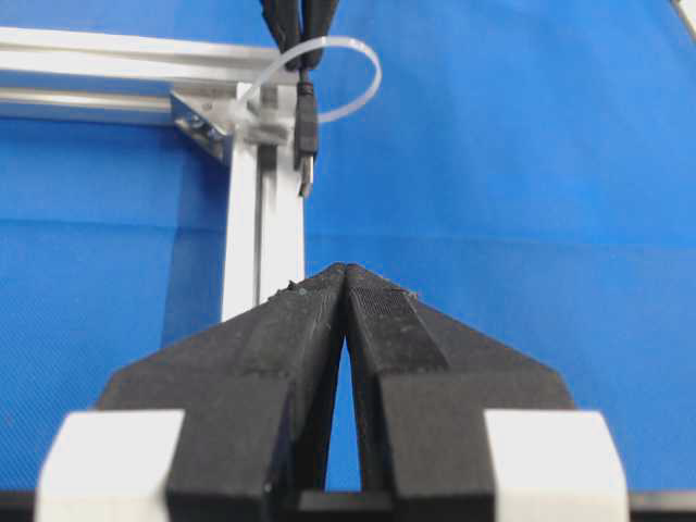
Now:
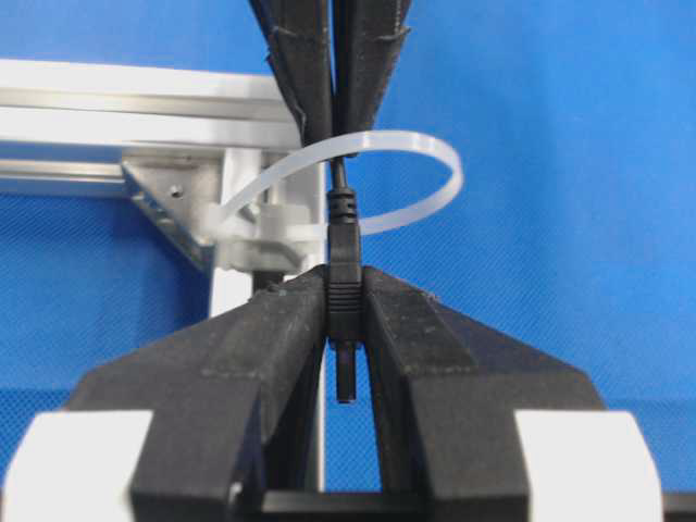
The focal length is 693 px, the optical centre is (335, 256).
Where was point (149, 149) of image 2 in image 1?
[187, 84]
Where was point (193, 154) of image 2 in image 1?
[216, 88]
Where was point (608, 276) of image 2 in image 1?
[491, 174]
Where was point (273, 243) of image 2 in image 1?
[269, 126]
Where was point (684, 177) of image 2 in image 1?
[544, 122]
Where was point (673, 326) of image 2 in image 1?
[534, 202]
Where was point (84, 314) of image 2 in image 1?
[144, 187]
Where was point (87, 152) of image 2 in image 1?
[147, 86]
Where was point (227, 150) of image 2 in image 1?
[238, 84]
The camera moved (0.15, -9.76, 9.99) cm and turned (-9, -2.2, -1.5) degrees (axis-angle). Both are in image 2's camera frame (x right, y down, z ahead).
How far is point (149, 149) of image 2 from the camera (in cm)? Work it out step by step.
Match in image 1: (187, 84)
Lens distortion: small
With the camera's turn undone = (187, 84) rotated by (9, 2.2, 1.5) degrees = (214, -39)
Shift in y = -39 - 149 = -188 px
Pixels from centre = -39 - 256 = -295 px
Depth = (focal length * move down - pixels from centre * move ahead) / shift = (693 * (-9.76) - (-295) * 9.99) / (-188) = (-6763.68 - (-2947.05)) / (-188) = -3816.63 / (-188) = 20.3 cm
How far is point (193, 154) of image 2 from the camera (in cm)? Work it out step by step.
Match in image 1: (216, 88)
Lens distortion: small
With the camera's turn undone = (216, 88) rotated by (9, 2.2, 1.5) degrees = (244, -34)
Shift in y = -34 - 154 = -188 px
Pixels from centre = -34 - 256 = -290 px
Depth = (focal length * move down - pixels from centre * move ahead) / shift = (693 * (-9.76) - (-290) * 9.99) / (-188) = (-6763.68 - (-2897.1)) / (-188) = -3866.58 / (-188) = 20.6 cm
